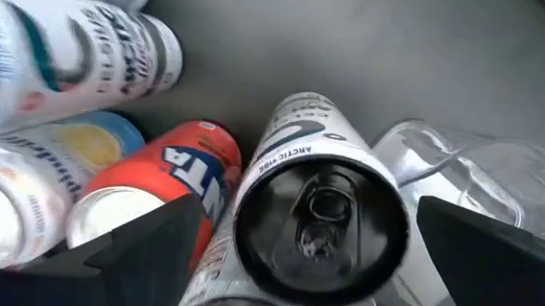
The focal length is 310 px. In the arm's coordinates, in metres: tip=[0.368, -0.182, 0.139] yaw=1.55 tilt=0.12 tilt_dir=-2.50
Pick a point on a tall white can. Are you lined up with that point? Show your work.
Tall white can: pixel (308, 215)
Spot straight below the gripper: (309, 203)
Error right in the image ≈ -0.001 m
Error up in the image ≈ 0.000 m
Image right, in the arm's axes = (cos(yaw), sin(yaw)) = (cos(1.55), sin(1.55)) = (0.021, 1.000)
Image up, in the arm's axes = (-sin(yaw), cos(yaw)) = (-1.000, 0.021)
Move = error right * image right + error up * image up = -0.001 * (0.021, 1.000) + 0.000 * (-1.000, 0.021) = (0.000, -0.001) m
Goal = tip + move = (0.368, -0.182) + (0.000, -0.001) = (0.368, -0.183) m
Distance to move = sqrt(0.000^2 + (-0.001)^2) = 0.001 m
Lined up (within 0.02 m)? 0.001 < 0.02, so yes
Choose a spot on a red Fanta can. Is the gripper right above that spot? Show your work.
Red Fanta can: pixel (180, 172)
Spot straight below the gripper: (309, 203)
Error right in the image ≈ -0.065 m
Error up in the image ≈ -0.005 m, ignoring height (the point only appears above the landing spot because of the viewpoint)
Image right, in the arm's axes = (cos(yaw), sin(yaw)) = (cos(1.55), sin(1.55)) = (0.021, 1.000)
Image up, in the arm's axes = (-sin(yaw), cos(yaw)) = (-1.000, 0.021)
Move = error right * image right + error up * image up = -0.065 * (0.021, 1.000) + (-0.005) * (-1.000, 0.021) = (0.004, -0.065) m
Goal = tip + move = (0.368, -0.182) + (0.004, -0.065) = (0.372, -0.247) m
Distance to move = sqrt(0.004^2 + (-0.065)^2) = 0.065 m
Lined up (within 0.02 m)? 0.065 >= 0.02, so no
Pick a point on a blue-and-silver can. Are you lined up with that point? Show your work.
Blue-and-silver can: pixel (64, 153)
Spot straight below the gripper: (309, 203)
Error right in the image ≈ -0.133 m
Error up in the image ≈ 0.000 m
Image right, in the arm's axes = (cos(yaw), sin(yaw)) = (cos(1.55), sin(1.55)) = (0.021, 1.000)
Image up, in the arm's axes = (-sin(yaw), cos(yaw)) = (-1.000, 0.021)
Move = error right * image right + error up * image up = -0.133 * (0.021, 1.000) + 0.000 * (-1.000, 0.021) = (-0.003, -0.133) m
Goal = tip + move = (0.368, -0.182) + (-0.003, -0.133) = (0.365, -0.315) m
Distance to move = sqrt((-0.003)^2 + (-0.133)^2) = 0.133 m
Lined up (within 0.02 m)? 0.133 >= 0.02, so no
